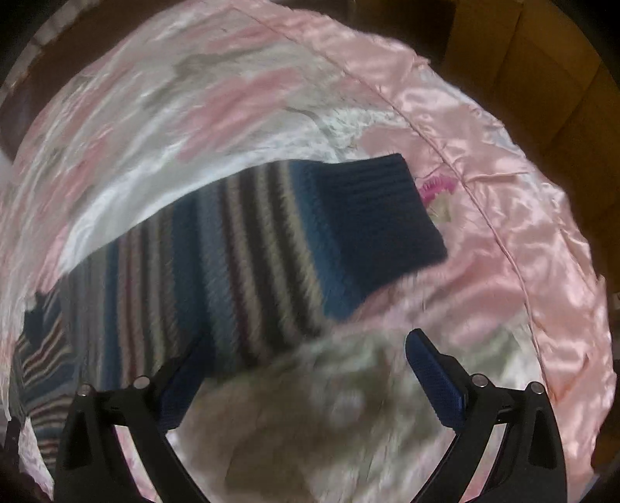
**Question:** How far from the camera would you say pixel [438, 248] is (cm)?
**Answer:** 12.7

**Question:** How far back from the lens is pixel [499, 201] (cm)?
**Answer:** 12.9

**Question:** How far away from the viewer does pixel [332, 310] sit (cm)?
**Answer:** 12.7

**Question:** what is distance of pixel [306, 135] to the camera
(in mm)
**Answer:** 163

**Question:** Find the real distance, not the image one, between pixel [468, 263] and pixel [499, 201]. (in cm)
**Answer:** 6.3

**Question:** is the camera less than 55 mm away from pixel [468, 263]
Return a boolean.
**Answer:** False

